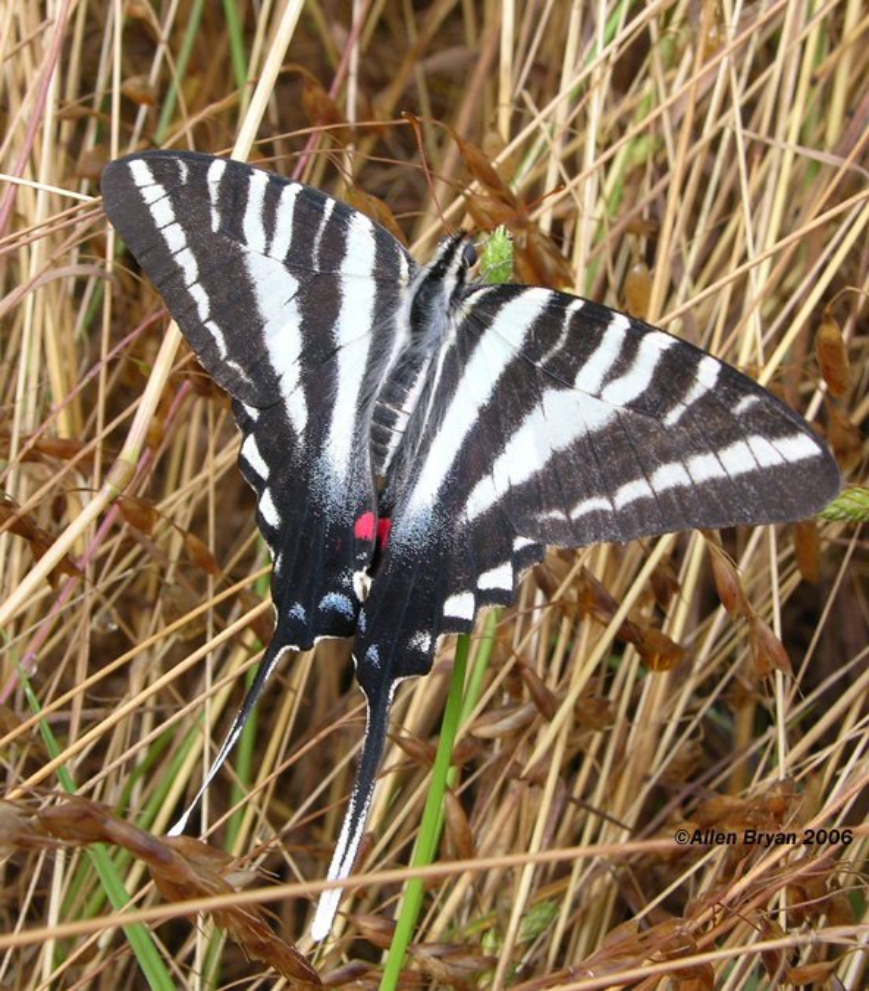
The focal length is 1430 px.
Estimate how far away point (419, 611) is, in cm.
14.0
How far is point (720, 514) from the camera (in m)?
0.12
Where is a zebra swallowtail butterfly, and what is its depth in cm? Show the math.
Position in the image: (430, 422)
Edge pixels: (107, 210), (800, 516)
Size in the image = sqrt((800 - 107)^2 + (516 - 210)^2) = 758 px
Physical size: about 7.5 cm
Depth = focal length * physical size / size in the image = 1430 * 7.5 / 758 = 14.1 cm
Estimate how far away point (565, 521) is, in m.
0.13
